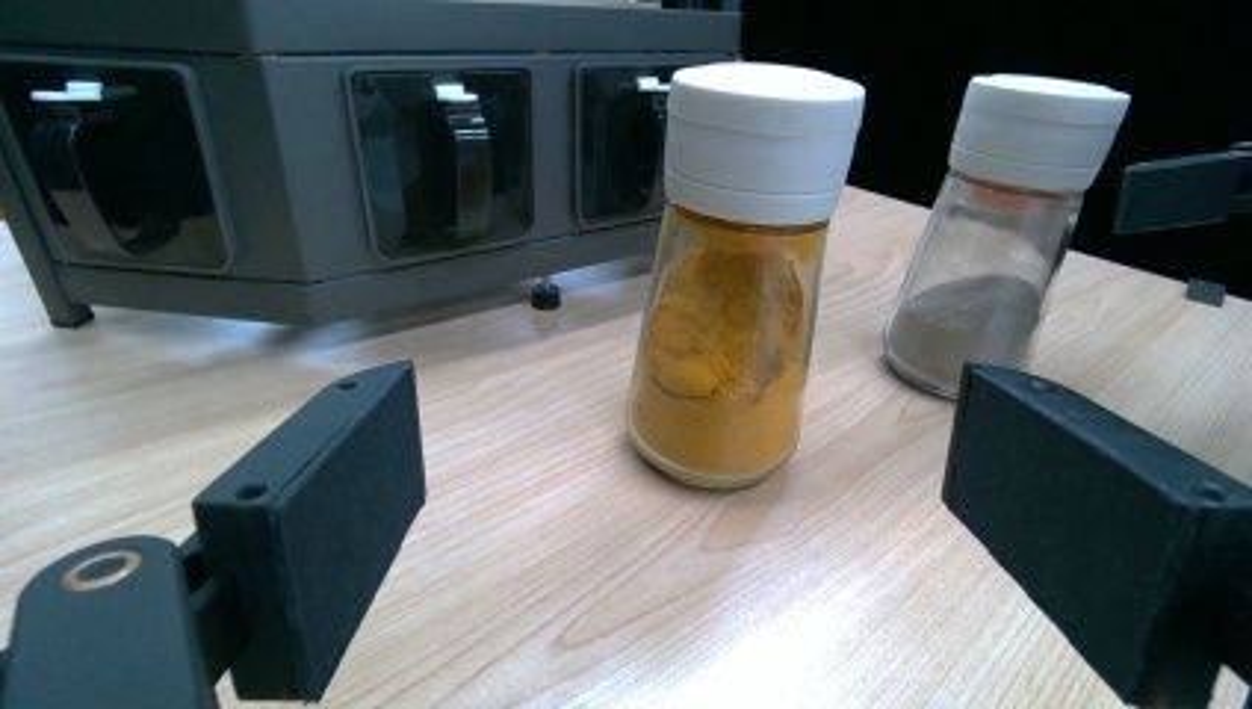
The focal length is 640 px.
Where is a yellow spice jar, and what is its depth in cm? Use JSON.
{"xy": [739, 273], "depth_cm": 18.5}
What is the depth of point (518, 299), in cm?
35.1
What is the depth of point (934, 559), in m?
0.199
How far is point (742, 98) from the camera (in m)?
0.159
